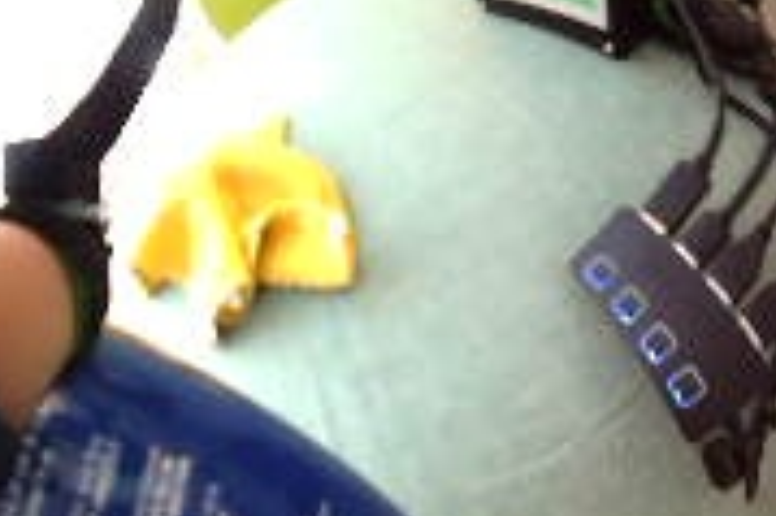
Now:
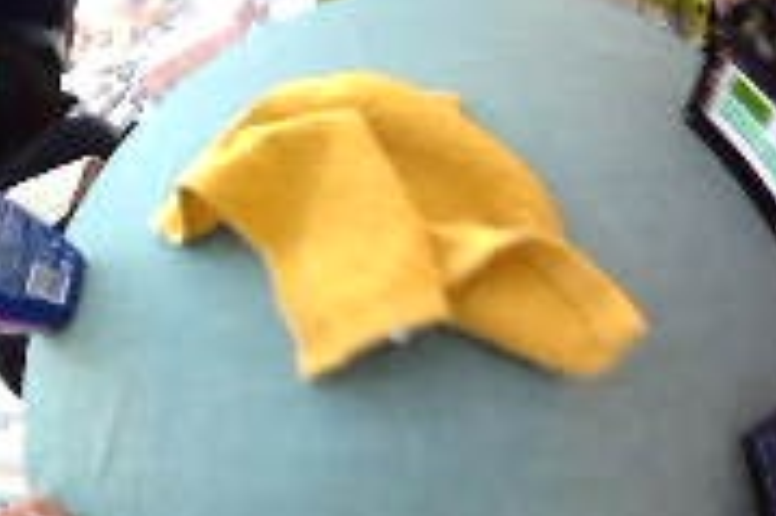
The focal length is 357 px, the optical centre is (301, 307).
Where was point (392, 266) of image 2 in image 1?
[217, 266]
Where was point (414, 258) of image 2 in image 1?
[227, 254]
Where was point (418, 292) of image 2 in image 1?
[229, 275]
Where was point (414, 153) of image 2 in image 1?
[240, 181]
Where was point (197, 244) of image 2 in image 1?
[157, 294]
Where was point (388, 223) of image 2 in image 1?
[215, 240]
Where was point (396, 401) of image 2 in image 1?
[256, 347]
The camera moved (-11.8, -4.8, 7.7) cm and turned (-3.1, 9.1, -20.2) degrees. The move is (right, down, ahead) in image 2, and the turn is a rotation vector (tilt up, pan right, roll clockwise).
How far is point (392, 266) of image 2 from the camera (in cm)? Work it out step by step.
Same point in image 1: (217, 266)
Lens distortion: small
Without the rotation = (217, 266) rotated by (3.1, -9.1, 20.2) degrees = (179, 206)
Shift in x = 179 - 392 = -213 px
Pixels from centre = 179 - 301 = -122 px
Depth = (focal length * move right - pixels from centre * move ahead) / shift = (357 * (-11.8) - (-122) * 7.7) / (-213) = (-4212.6 - (-939.4)) / (-213) = -3273.2 / (-213) = 15.4 cm
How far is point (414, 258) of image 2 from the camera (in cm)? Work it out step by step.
Same point in image 1: (227, 254)
Lens distortion: small
Without the rotation = (227, 254) rotated by (3.1, -9.1, 20.2) degrees = (193, 198)
Shift in x = 193 - 414 = -221 px
Pixels from centre = 193 - 301 = -108 px
Depth = (focal length * move right - pixels from centre * move ahead) / shift = (357 * (-11.8) - (-108) * 7.7) / (-221) = (-4212.6 - (-831.6)) / (-221) = -3381 / (-221) = 15.3 cm
